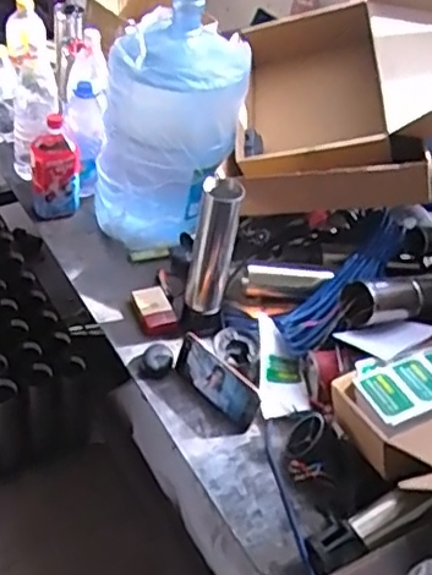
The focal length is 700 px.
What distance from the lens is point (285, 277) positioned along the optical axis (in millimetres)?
1256

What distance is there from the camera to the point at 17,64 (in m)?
1.48

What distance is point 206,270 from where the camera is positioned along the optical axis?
1.20m

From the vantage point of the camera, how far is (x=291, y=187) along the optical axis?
122.7 centimetres

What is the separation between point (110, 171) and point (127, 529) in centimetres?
79.5

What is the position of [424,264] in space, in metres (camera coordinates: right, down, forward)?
(0.386, -0.045, 1.327)

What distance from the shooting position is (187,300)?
4.051 ft

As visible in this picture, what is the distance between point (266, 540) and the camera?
0.99m

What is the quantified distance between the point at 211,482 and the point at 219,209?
0.41 meters

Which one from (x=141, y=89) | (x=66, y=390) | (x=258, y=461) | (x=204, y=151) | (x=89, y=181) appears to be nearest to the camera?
(x=258, y=461)

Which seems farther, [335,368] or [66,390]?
[66,390]

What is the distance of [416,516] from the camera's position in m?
0.94

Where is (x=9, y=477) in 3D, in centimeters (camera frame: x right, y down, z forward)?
(-48.0, 43.6, 165.7)

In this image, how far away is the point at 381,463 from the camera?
38.20 inches

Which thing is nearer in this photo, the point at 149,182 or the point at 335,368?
the point at 335,368

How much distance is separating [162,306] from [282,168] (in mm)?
336

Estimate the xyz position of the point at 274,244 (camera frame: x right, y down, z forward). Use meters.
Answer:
(0.112, -0.085, 1.345)

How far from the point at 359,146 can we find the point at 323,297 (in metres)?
0.28

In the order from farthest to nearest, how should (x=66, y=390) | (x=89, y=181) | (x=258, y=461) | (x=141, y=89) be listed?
1. (x=66, y=390)
2. (x=89, y=181)
3. (x=141, y=89)
4. (x=258, y=461)

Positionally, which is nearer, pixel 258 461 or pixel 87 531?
pixel 258 461

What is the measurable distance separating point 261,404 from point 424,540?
0.32 meters

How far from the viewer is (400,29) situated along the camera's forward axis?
55.76 inches

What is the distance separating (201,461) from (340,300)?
0.34m
